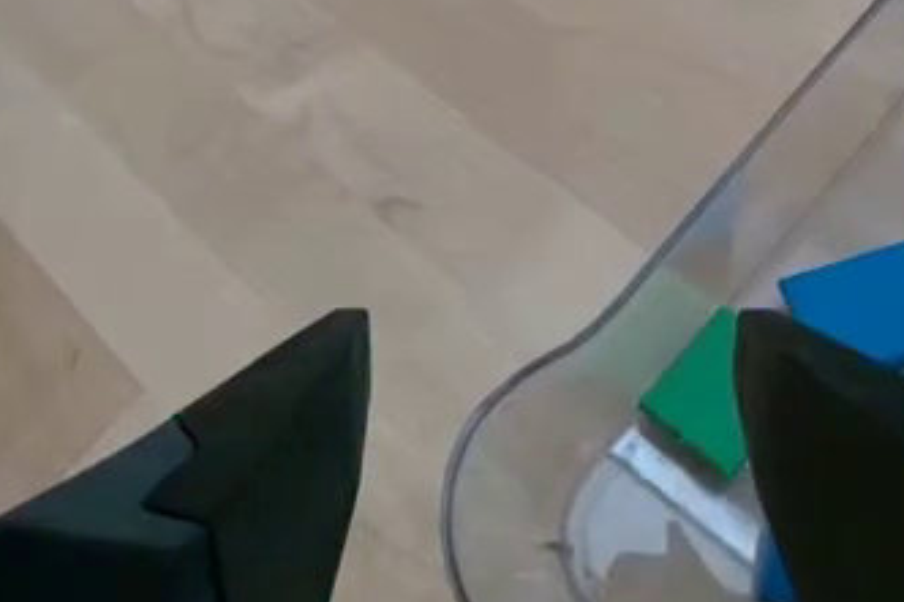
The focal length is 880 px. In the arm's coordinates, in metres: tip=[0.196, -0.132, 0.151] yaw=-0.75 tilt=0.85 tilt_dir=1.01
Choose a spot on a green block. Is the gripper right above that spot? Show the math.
Green block: pixel (692, 399)
Where the gripper would land: (630, 506)
Gap right in the picture ≈ 0.020 m
Gap up in the picture ≈ 0.024 m
Picture right, in the arm's axes = (cos(yaw), sin(yaw)) = (cos(-0.75), sin(-0.75)) = (0.732, -0.682)
Picture up, in the arm's axes = (-sin(yaw), cos(yaw)) = (0.682, 0.732)
Move = gap right × picture right + gap up × picture up = 0.020 × (0.732, -0.682) + 0.024 × (0.682, 0.732) = (0.031, 0.004) m
Target = tip + move = (0.196, -0.132) + (0.031, 0.004) = (0.227, -0.128) m
Length of the move = √(0.031² + 0.004²) = 0.031 m
Lined up (within 0.02 m)? 0.031 ≥ 0.02, so no
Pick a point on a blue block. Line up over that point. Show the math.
Blue block: pixel (867, 298)
Where the gripper would land: (630, 506)
Gap right in the picture ≈ 0.068 m
Gap up in the picture ≈ 0.049 m
Picture right, in the arm's axes = (cos(yaw), sin(yaw)) = (cos(-0.75), sin(-0.75)) = (0.732, -0.682)
Picture up, in the arm's axes = (-sin(yaw), cos(yaw)) = (0.682, 0.732)
Move = gap right × picture right + gap up × picture up = 0.068 × (0.732, -0.682) + 0.049 × (0.682, 0.732) = (0.083, -0.011) m
Target = tip + move = (0.196, -0.132) + (0.083, -0.011) = (0.279, -0.143) m
Length of the move = √(0.083² + (-0.011)²) = 0.084 m
Lined up before moving (within 0.02 m)? 0.084 ≥ 0.02, so no
